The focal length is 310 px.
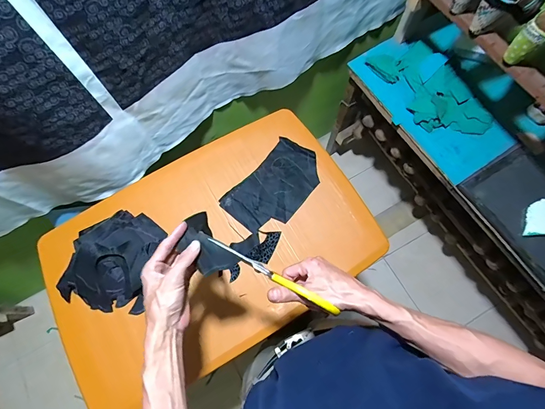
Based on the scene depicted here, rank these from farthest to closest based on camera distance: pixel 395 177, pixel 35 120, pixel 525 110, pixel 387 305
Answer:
pixel 395 177, pixel 525 110, pixel 35 120, pixel 387 305

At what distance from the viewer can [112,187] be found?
2.796 ft

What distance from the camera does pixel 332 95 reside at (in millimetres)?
1234

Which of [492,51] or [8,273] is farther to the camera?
[8,273]

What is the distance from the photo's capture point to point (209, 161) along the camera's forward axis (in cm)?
86.0

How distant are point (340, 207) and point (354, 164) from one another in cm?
90.6

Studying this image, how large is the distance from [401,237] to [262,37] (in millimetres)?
1157

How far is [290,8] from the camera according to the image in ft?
2.50

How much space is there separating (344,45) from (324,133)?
0.38 m

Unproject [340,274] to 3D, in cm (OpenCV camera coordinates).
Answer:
(9.9, 10.2, 45.8)

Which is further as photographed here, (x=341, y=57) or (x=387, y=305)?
(x=341, y=57)

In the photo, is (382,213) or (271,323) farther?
(382,213)

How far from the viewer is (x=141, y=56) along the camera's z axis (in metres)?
0.63

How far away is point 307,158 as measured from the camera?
2.673 feet

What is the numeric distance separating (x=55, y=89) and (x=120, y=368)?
574mm

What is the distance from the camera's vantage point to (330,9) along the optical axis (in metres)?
0.87

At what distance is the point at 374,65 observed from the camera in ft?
3.37

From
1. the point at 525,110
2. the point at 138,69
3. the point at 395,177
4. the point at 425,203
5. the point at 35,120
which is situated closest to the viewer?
the point at 35,120

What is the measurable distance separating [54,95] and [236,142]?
434 millimetres

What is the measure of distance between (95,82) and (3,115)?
0.17 meters

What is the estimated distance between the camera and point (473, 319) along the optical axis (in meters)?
1.42

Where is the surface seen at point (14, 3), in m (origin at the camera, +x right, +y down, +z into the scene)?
(-0.366, -0.284, 0.430)

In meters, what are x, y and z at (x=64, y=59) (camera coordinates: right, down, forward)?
(-0.362, -0.252, 0.530)
